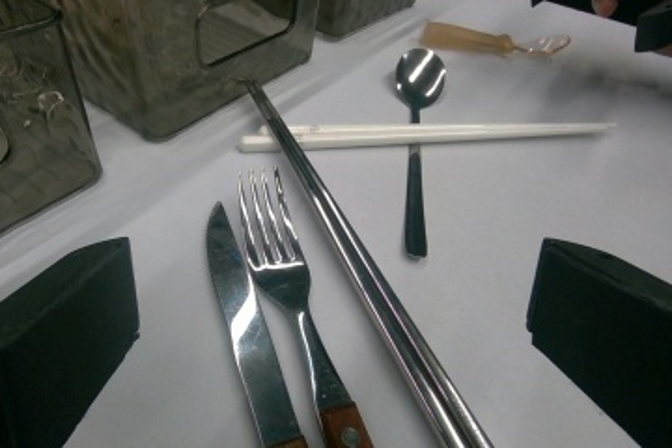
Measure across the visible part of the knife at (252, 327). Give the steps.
Physical size ≈ 1.4 cm
Edge pixels: (231, 335), (266, 323)
Size in pixels = √((266 − 231)² + (335 − 323)²) = 37 px
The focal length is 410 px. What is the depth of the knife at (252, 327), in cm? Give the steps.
Distance from the camera = focal length × physical size / size in pixels = 410 × 1.4 / 37 = 15.5 cm
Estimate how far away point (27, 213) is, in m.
0.175
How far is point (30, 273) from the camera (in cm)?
16.1
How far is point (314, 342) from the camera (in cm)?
15.2
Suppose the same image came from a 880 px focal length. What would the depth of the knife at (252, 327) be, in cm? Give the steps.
Distance from the camera = focal length × physical size / size in pixels = 880 × 1.4 / 37 = 33.3 cm
